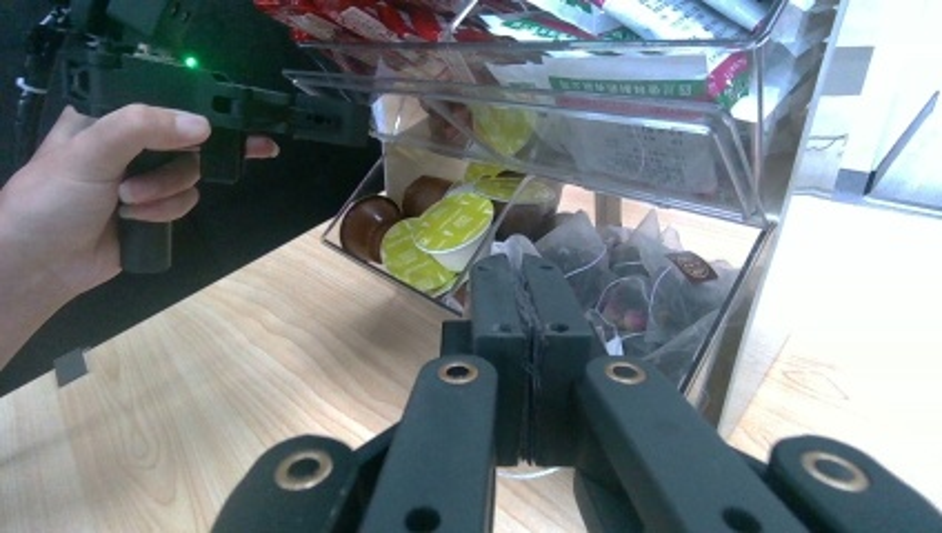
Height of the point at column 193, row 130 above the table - 0.185 meters.
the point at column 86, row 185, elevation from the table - 0.173 meters.
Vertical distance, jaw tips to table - 0.168 meters.
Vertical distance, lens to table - 0.238 meters.
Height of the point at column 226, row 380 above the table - 0.000 meters.
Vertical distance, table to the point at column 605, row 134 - 0.160 meters.
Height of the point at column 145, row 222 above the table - 0.144 meters.
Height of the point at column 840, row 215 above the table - 0.000 meters.
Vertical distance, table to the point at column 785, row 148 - 0.155 meters.
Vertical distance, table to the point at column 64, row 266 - 0.137 meters.
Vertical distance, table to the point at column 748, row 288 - 0.099 meters.
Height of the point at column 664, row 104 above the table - 0.179 meters.
